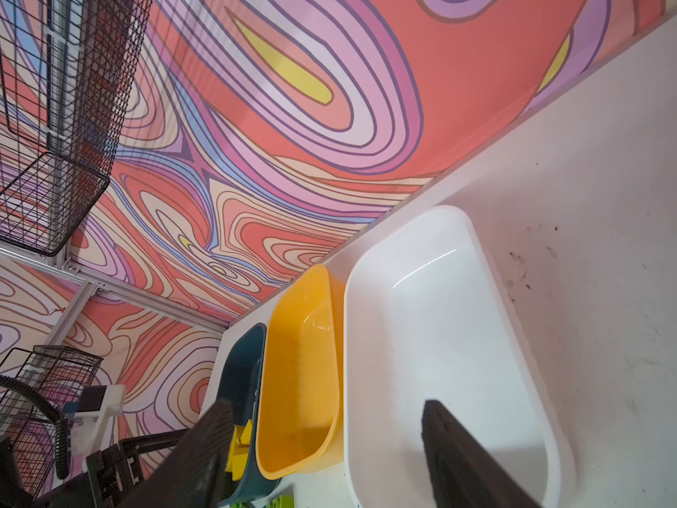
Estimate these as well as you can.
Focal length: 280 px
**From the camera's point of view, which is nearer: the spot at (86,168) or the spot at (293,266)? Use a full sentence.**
Measured from the camera, the closer of the spot at (86,168) and the spot at (293,266) is the spot at (86,168).

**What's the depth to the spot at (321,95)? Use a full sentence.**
In camera coordinates, the spot at (321,95) has a depth of 0.374 metres.

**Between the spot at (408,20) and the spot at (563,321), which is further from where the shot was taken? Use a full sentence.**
Of the spot at (563,321) and the spot at (408,20), the camera is farther from the spot at (408,20).

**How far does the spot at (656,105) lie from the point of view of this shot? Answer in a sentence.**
The distance between the camera and the spot at (656,105) comes out to 0.250 metres.

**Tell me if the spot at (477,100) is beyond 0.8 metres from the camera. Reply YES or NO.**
NO.

